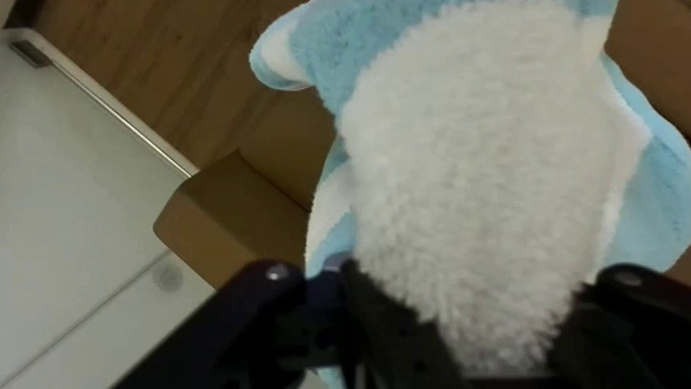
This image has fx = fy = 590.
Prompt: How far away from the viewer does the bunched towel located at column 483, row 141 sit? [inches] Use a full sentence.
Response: Relative to the camera, the bunched towel located at column 483, row 141 sits at a depth of 4.7 inches.

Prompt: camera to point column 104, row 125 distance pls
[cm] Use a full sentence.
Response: Point column 104, row 125 has a depth from the camera of 175.3 centimeters.

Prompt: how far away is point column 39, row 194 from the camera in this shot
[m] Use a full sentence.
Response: The z-distance from the camera to point column 39, row 194 is 1.381 meters.

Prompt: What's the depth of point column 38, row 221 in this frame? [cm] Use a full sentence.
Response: In this image, the depth of point column 38, row 221 is roughly 131.8 centimeters.

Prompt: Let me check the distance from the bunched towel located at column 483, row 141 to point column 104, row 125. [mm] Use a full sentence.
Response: The real-world distance between the bunched towel located at column 483, row 141 and point column 104, row 125 is approximately 1809 millimeters.

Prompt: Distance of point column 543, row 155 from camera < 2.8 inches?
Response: No

